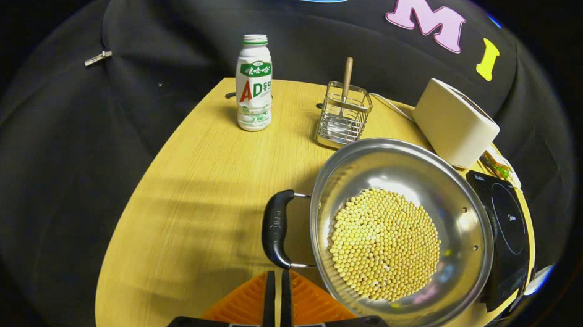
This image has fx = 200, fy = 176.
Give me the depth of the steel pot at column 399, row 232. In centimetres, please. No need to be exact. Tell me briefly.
Estimated at 23 cm.

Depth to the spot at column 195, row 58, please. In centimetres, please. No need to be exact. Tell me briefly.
Depth: 49 cm.

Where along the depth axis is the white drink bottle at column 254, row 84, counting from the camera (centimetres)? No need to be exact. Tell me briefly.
It's about 27 cm away.

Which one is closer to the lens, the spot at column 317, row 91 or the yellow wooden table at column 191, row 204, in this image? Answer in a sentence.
The nearer one is the yellow wooden table at column 191, row 204.

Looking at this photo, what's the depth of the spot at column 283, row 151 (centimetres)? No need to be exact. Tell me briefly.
Its depth is about 32 cm.

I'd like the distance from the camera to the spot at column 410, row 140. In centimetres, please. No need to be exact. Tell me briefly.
It's roughly 42 cm from the lens.

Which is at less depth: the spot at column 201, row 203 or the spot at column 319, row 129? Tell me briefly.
The closer one is the spot at column 201, row 203.

